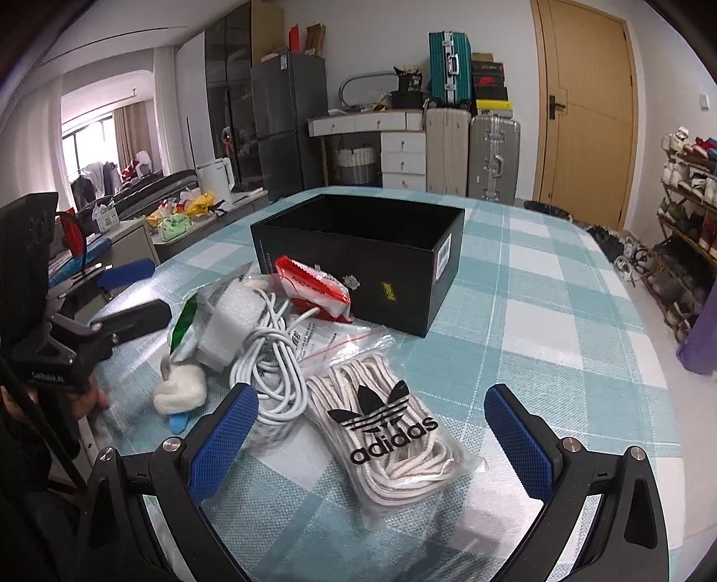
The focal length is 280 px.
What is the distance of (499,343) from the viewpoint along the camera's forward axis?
0.671ft

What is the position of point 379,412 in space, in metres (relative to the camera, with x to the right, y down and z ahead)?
(0.004, 0.053, 0.135)

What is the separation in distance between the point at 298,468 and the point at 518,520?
0.125 m

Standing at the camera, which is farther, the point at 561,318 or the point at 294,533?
the point at 561,318

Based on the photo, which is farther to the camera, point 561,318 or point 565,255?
point 565,255

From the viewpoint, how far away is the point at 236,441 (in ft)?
0.276

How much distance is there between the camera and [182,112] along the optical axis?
2.105 metres

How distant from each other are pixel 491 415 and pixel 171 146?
4.022m

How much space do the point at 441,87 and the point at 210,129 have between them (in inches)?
97.85

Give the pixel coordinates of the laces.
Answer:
(394,430)

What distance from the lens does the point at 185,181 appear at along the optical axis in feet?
4.950

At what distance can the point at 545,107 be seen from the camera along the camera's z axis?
1390 mm

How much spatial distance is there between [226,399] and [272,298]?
11.3 cm

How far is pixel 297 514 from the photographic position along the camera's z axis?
110 mm

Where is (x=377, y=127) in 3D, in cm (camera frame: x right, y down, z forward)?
(3.7, -134.5, 170.1)

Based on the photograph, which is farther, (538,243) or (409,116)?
(409,116)

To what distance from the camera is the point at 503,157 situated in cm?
145.7

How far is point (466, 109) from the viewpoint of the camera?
4.677ft
